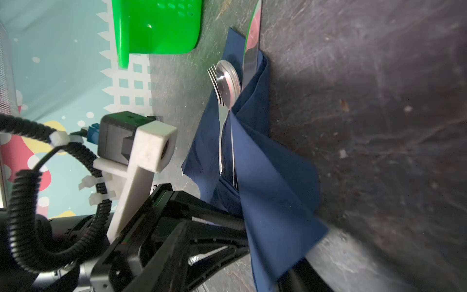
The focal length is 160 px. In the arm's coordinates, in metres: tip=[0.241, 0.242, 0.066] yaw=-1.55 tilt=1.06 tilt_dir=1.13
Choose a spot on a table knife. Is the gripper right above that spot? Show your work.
Table knife: pixel (252, 42)
Spot straight below the gripper: (288, 208)
Error right in the image ≈ -0.036 m
Error up in the image ≈ 0.126 m
Image right, in the arm's axes = (cos(yaw), sin(yaw)) = (cos(-1.55), sin(-1.55)) = (0.021, -1.000)
Image up, in the arm's axes = (-sin(yaw), cos(yaw)) = (1.000, 0.021)
Move = error right × image right + error up × image up = -0.036 × (0.021, -1.000) + 0.126 × (1.000, 0.021) = (0.125, 0.039) m
Target = tip + move = (0.241, 0.242) + (0.125, 0.039) = (0.366, 0.281) m
Distance to move = √(0.125² + 0.039²) = 0.131 m
Lined up (within 0.02 m)? 0.131 ≥ 0.02, so no
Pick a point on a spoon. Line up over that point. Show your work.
Spoon: pixel (229, 83)
Spot straight below the gripper: (288, 208)
Error right in the image ≈ -0.056 m
Error up in the image ≈ 0.096 m
Image right, in the arm's axes = (cos(yaw), sin(yaw)) = (cos(-1.55), sin(-1.55)) = (0.021, -1.000)
Image up, in the arm's axes = (-sin(yaw), cos(yaw)) = (1.000, 0.021)
Move = error right × image right + error up × image up = -0.056 × (0.021, -1.000) + 0.096 × (1.000, 0.021) = (0.095, 0.058) m
Target = tip + move = (0.241, 0.242) + (0.095, 0.058) = (0.336, 0.300) m
Distance to move = √(0.095² + 0.058²) = 0.111 m
Lined up already (within 0.02 m)? 0.111 ≥ 0.02, so no
